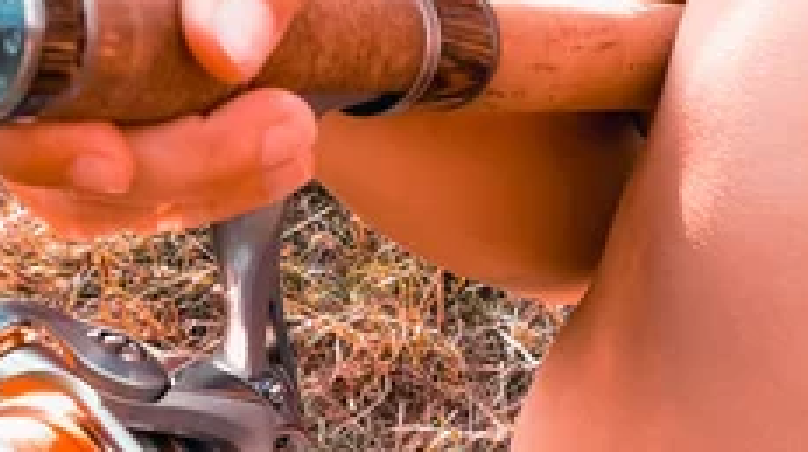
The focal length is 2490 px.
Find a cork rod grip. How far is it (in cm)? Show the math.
Location: (362, 43)
Edge pixels: (47, 50), (669, 50)
Span in pixels = 669 - 47 = 622 px
Actual span ~ 11.6 cm
Distance from the camera = focal length * actual span / span in pixels = 2490 * 11.6 / 622 = 46.4 cm
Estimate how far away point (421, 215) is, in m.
0.55
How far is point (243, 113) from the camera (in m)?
0.45
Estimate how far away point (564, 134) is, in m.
0.55
